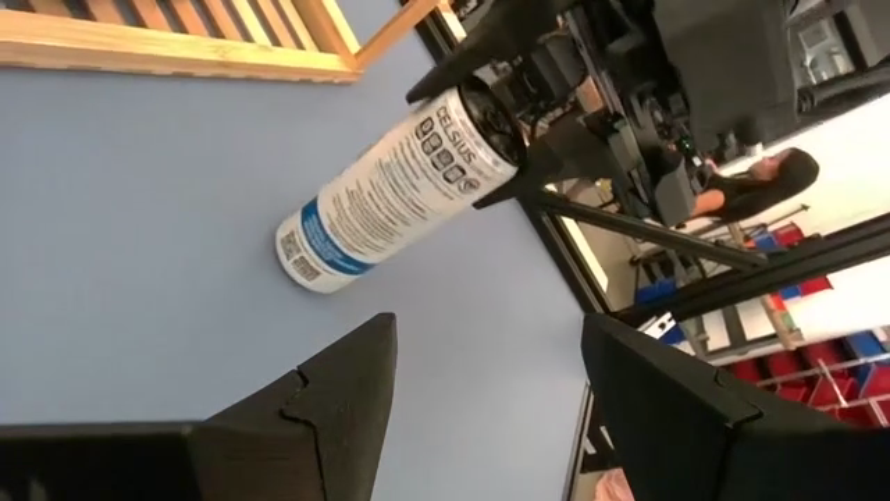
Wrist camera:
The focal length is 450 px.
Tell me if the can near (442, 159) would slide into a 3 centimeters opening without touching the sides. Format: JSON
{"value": false}
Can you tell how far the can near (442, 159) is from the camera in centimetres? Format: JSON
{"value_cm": 21.1}
